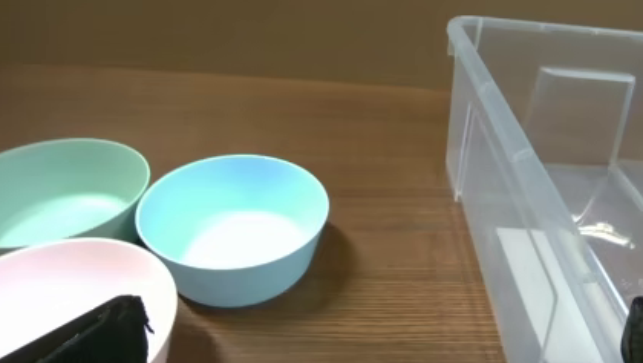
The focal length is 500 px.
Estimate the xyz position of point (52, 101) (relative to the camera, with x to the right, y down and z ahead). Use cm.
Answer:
(-27.9, -8.5, 55.6)

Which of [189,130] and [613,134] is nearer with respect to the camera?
[613,134]

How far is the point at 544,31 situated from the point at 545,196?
0.875 feet

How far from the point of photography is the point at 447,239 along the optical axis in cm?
38.0

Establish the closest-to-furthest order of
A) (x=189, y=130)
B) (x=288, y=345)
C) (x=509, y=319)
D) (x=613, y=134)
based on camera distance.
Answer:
(x=509, y=319) < (x=288, y=345) < (x=613, y=134) < (x=189, y=130)

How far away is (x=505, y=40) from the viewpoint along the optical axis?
0.415m

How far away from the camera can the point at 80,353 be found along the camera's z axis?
0.083m

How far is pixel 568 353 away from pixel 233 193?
26.3cm

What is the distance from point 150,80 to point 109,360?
0.564 meters

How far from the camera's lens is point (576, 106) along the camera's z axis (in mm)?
433

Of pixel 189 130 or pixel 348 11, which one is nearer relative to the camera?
pixel 189 130

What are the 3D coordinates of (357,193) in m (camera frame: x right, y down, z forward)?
(0.032, 0.010, 0.429)

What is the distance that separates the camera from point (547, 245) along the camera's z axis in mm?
194

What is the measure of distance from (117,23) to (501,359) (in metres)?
0.548

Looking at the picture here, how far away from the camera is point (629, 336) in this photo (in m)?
0.089

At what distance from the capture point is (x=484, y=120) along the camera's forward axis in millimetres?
293

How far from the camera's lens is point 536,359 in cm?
23.3

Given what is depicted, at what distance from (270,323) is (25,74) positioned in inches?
18.68

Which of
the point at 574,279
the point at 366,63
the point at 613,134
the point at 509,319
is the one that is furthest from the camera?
the point at 366,63

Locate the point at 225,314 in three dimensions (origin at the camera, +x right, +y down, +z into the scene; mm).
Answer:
(-57, 81, 321)

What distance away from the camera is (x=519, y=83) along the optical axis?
431 mm

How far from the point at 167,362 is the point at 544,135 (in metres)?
0.367

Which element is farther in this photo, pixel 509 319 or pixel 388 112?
pixel 388 112
